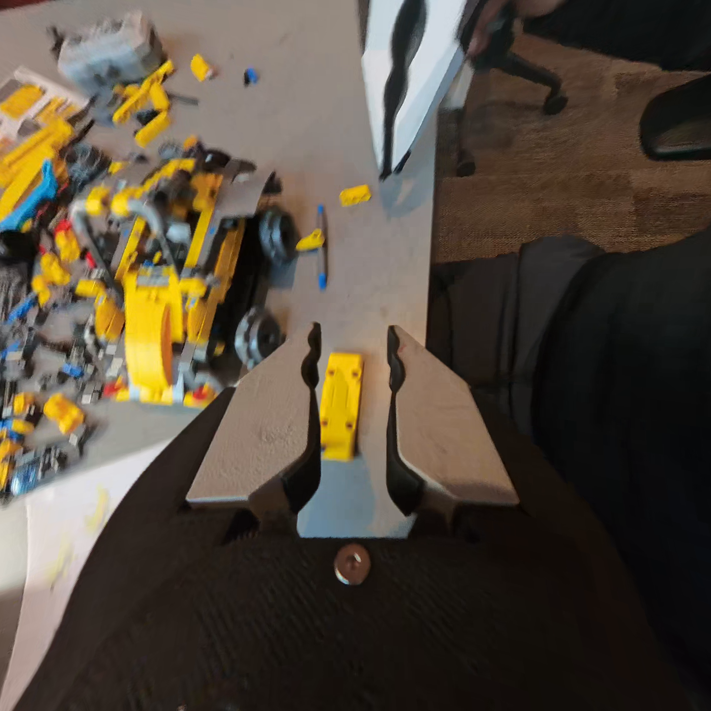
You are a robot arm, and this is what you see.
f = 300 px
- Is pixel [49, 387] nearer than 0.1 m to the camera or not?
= nope
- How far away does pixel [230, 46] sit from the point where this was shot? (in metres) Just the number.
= 0.332
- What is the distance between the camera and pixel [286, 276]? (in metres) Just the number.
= 0.232
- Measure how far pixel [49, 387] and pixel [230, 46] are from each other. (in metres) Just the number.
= 0.396
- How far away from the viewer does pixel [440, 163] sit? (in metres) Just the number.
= 1.072
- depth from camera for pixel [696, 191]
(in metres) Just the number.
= 0.892
